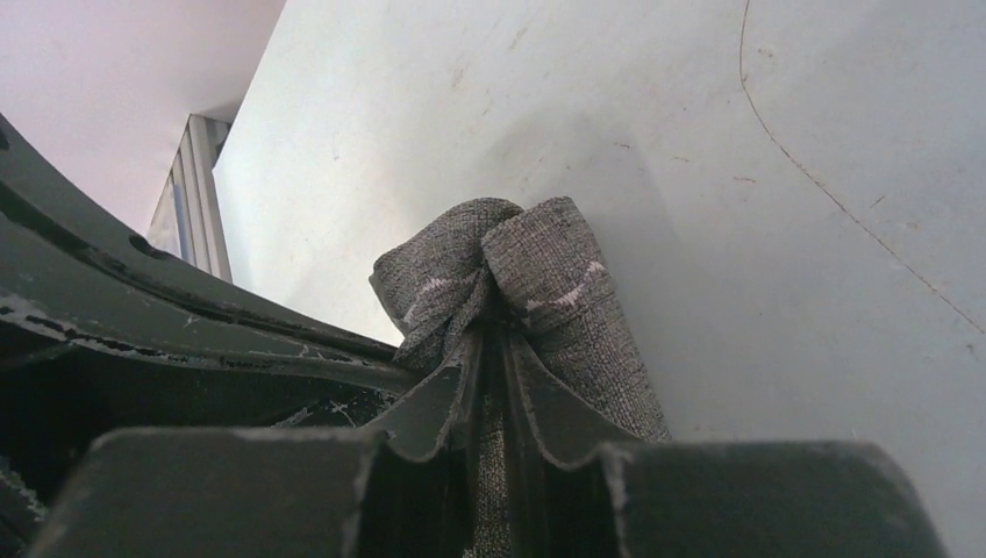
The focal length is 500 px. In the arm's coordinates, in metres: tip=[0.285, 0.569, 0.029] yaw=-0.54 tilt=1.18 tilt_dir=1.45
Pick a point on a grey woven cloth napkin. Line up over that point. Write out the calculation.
Grey woven cloth napkin: pixel (494, 247)
Going straight down, the gripper lands at: (491, 336)
Error right in the image: about 0.022 m
Error up in the image: about 0.022 m
Image right, in the arm's axes = (cos(yaw), sin(yaw)) = (cos(-0.54), sin(-0.54)) = (0.858, -0.514)
Image up, in the arm's axes = (-sin(yaw), cos(yaw)) = (0.514, 0.858)
Move = error right * image right + error up * image up = 0.022 * (0.858, -0.514) + 0.022 * (0.514, 0.858) = (0.030, 0.008) m
Target = tip + move = (0.285, 0.569) + (0.030, 0.008) = (0.315, 0.577) m
Length of the move = sqrt(0.030^2 + 0.008^2) = 0.031 m
Lined up before moving (within 0.02 m)? 0.031 >= 0.02, so no
